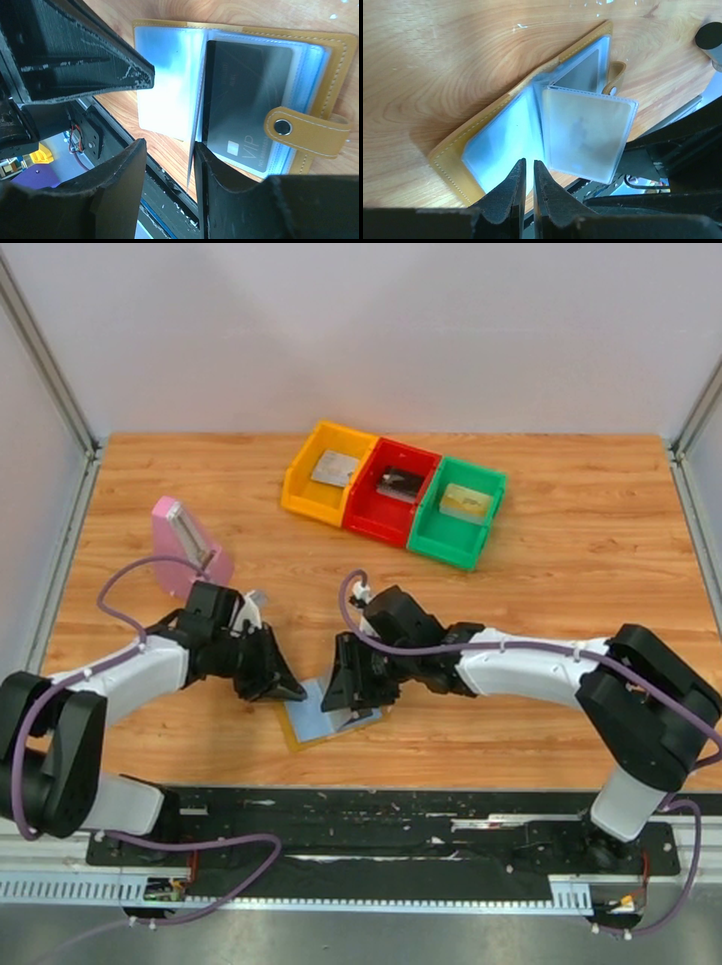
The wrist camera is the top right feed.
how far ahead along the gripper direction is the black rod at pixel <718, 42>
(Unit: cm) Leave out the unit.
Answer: 21.8
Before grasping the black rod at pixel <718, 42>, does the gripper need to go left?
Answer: No
